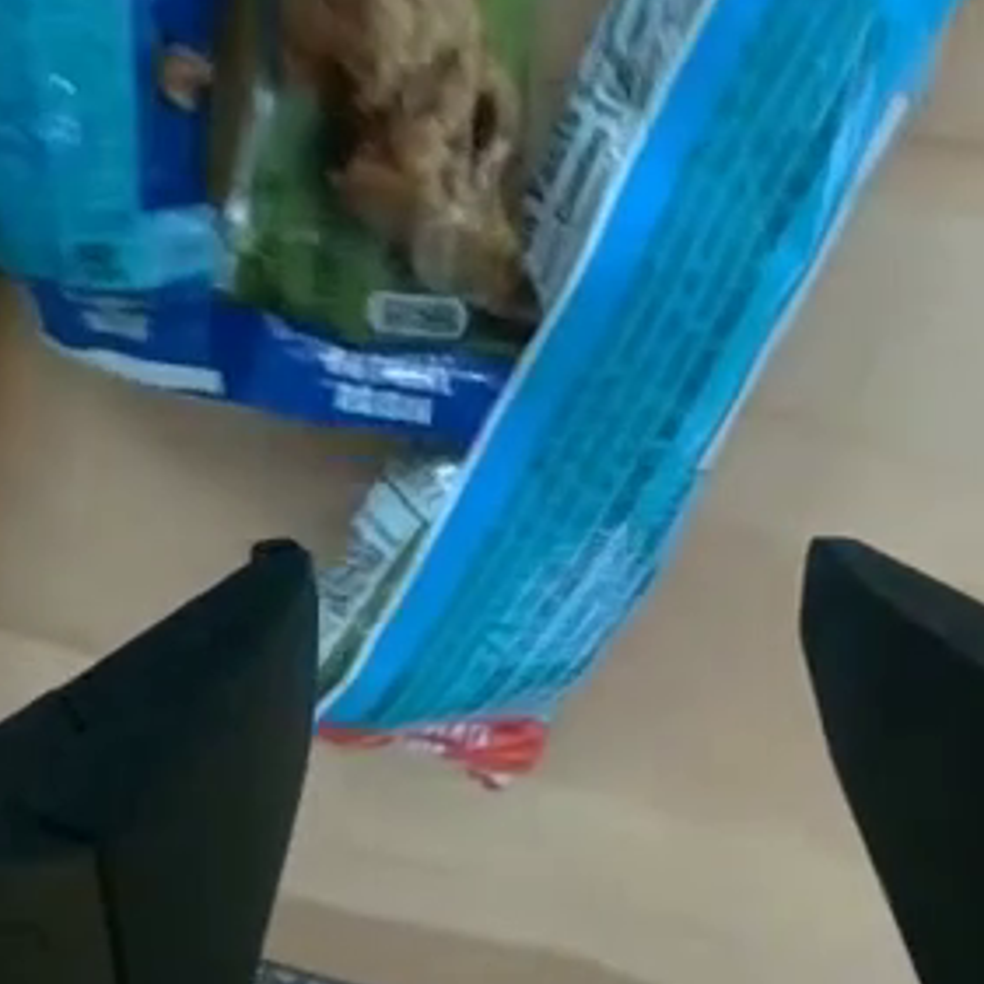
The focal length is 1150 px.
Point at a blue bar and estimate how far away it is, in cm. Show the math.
Location: (649, 309)
Edge pixels: (537, 225), (776, 343)
Apparent size = sqrt((776 - 537)^2 + (343 - 225)^2) = 267 px
Physical size: about 2.9 cm
Depth = focal length * physical size / apparent size = 1150 * 2.9 / 267 = 12.5 cm
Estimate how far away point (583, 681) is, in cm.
15.6
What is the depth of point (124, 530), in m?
0.16
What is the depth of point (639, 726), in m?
0.16
